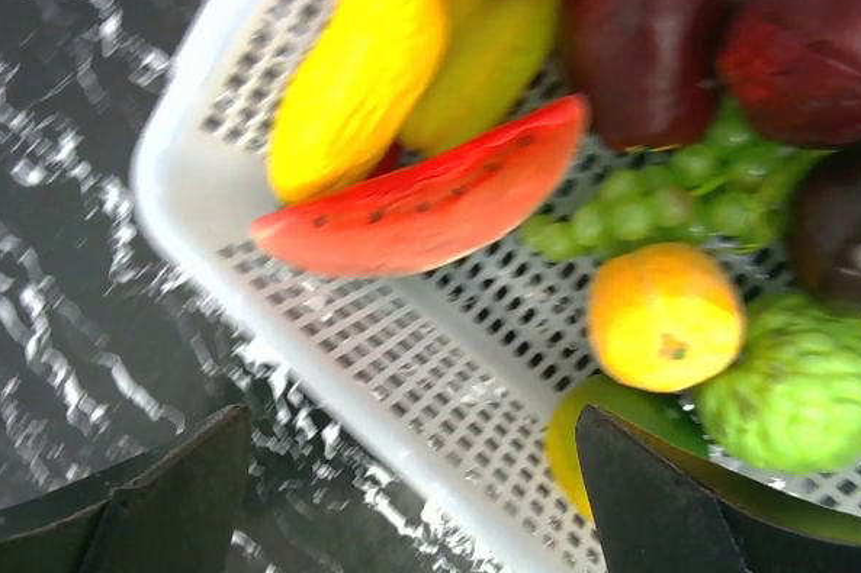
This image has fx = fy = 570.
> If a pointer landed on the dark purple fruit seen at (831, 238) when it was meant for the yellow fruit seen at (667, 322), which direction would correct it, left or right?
left
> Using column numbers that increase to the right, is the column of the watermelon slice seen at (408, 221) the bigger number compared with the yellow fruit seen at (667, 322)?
no
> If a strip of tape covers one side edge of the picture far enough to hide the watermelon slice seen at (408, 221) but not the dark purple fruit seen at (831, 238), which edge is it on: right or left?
left
